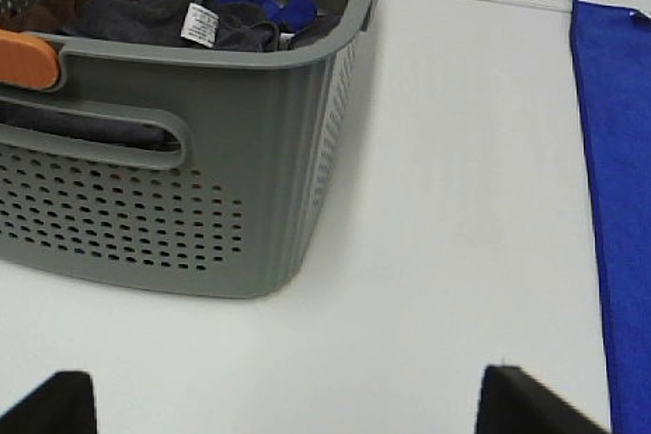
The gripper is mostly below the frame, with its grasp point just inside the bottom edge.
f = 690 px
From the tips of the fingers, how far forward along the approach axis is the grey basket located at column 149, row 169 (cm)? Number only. 22.1
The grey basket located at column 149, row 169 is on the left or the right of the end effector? left
